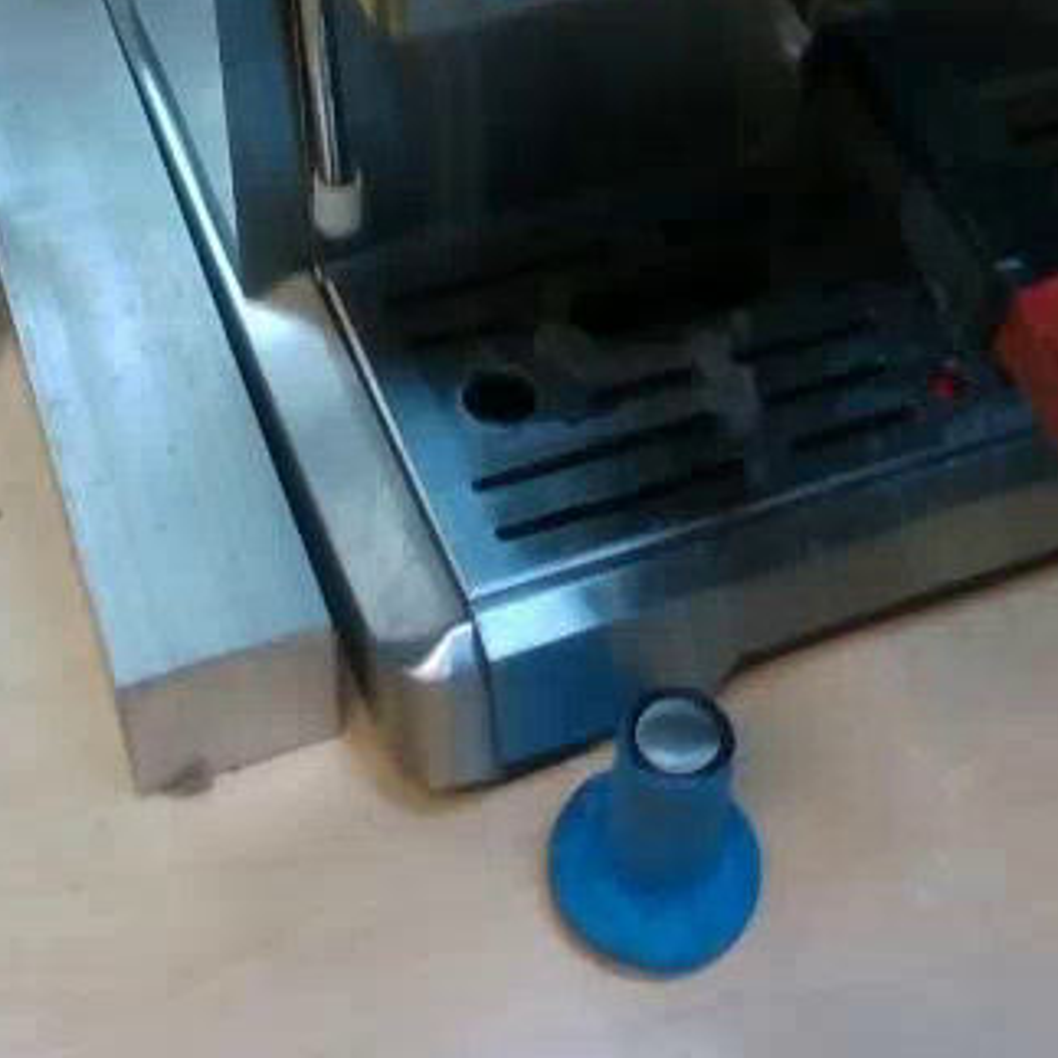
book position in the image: not in this picture
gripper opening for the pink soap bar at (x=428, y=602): not in view
blue tamper position in the image: (x=656, y=836)
pixel of the metal bar: (x=76, y=273)
